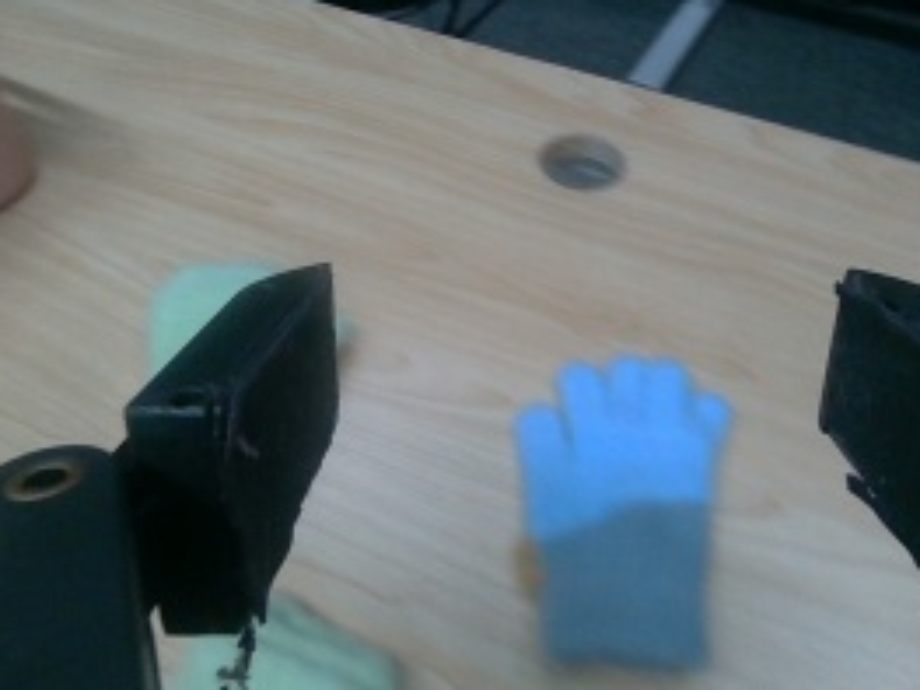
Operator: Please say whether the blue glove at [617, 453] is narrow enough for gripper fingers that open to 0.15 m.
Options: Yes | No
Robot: Yes
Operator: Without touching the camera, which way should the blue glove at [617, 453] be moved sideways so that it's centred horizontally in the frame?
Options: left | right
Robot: left
